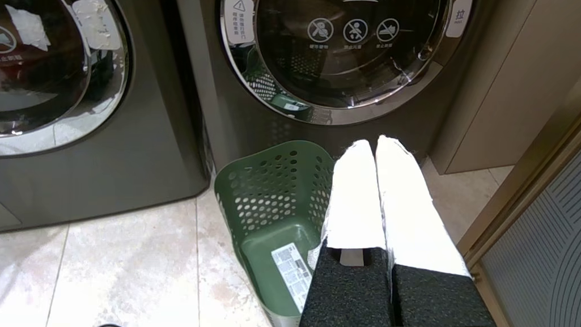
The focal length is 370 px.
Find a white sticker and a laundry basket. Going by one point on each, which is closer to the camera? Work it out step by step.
White sticker: at (237, 3), depth ≈ 64.8 cm
Laundry basket: at (272, 186), depth ≈ 93.9 cm
Depths: 64.8 < 93.9
Closer: white sticker
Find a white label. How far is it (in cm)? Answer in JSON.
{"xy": [462, 4], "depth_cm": 75.5}
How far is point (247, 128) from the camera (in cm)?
89.9
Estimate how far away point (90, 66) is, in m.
0.70
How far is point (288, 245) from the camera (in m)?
1.03
